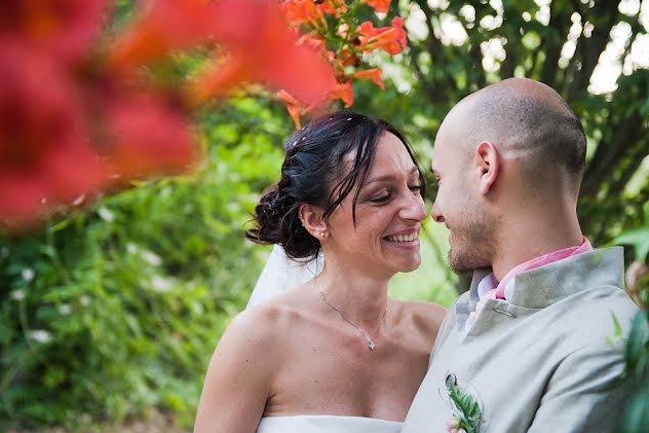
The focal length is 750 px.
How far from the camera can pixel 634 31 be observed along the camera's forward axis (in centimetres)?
236

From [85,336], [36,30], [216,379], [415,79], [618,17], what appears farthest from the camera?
[85,336]

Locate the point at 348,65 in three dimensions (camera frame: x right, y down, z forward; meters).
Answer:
(0.06, -0.37, 1.85)

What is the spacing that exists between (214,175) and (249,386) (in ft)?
11.5

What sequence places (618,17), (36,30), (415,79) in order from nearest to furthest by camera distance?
(36,30) < (618,17) < (415,79)

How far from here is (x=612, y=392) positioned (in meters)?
1.42

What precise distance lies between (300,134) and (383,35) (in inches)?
25.4

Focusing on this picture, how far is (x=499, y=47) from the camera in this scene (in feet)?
9.28

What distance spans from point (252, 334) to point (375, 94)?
1188 millimetres

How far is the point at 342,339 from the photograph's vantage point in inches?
90.8

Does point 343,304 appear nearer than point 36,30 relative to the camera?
No

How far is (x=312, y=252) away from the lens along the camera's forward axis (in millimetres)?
2625

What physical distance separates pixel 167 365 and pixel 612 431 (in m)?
4.62

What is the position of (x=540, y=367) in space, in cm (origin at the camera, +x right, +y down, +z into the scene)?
(45, 31, 155)

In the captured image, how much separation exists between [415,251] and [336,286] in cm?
30

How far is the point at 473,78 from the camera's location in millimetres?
2775

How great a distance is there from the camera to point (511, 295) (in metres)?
1.72

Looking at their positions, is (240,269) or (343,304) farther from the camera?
(240,269)

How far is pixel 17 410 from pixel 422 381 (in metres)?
3.56

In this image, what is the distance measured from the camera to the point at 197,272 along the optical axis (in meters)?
5.78

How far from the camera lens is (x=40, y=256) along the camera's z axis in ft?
16.0

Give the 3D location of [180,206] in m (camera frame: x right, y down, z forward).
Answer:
(-1.06, -0.08, 5.52)

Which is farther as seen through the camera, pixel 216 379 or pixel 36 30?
pixel 216 379
